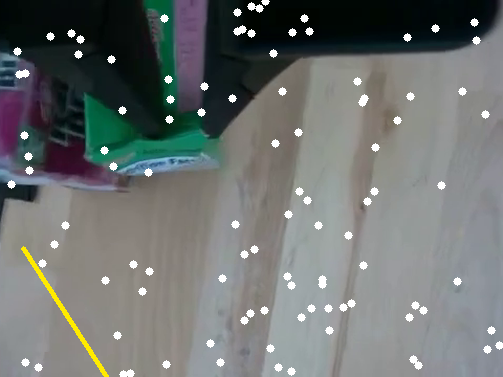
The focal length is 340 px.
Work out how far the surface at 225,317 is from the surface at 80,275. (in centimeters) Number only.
9.3
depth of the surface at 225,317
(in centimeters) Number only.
20.3
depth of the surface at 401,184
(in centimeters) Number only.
21.7
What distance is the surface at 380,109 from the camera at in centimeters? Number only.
22.1
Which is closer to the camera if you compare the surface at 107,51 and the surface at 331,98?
surface at 107,51
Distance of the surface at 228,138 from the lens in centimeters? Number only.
21.3
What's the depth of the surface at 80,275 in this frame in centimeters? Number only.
20.0
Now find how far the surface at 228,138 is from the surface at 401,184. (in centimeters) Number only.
11.0
